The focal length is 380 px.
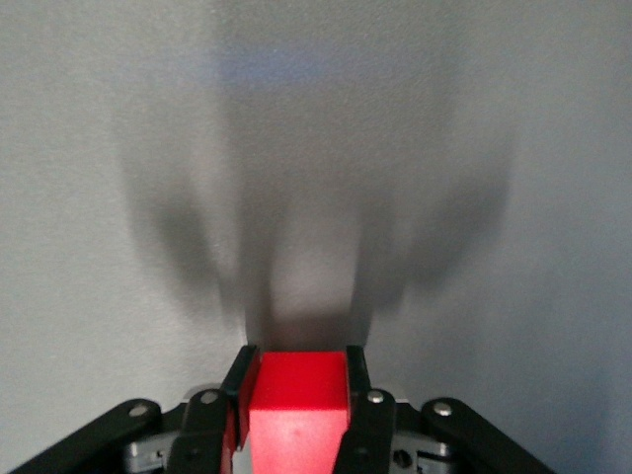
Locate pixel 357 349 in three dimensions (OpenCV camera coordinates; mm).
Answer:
(16, 44, 152)

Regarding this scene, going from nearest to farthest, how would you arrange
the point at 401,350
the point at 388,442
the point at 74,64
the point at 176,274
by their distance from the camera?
the point at 388,442, the point at 74,64, the point at 176,274, the point at 401,350

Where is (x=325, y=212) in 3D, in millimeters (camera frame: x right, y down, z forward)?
(3, -10, 142)

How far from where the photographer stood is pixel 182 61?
0.119m

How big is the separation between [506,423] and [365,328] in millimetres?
95

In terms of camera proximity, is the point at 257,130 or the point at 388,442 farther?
the point at 257,130

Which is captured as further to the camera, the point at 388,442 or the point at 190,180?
the point at 190,180

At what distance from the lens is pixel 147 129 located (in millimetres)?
125

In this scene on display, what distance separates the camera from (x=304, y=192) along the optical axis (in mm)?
138

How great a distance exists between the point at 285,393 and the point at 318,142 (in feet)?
0.279

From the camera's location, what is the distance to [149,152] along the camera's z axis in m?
0.127

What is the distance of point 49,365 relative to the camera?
14.6cm

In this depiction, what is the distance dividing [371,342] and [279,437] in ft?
0.193

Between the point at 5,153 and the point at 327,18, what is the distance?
0.366 feet

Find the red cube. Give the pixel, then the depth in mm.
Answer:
(299, 405), 119 mm

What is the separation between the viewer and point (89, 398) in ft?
0.501

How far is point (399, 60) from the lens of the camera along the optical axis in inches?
5.03

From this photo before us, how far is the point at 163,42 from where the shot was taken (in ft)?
0.384
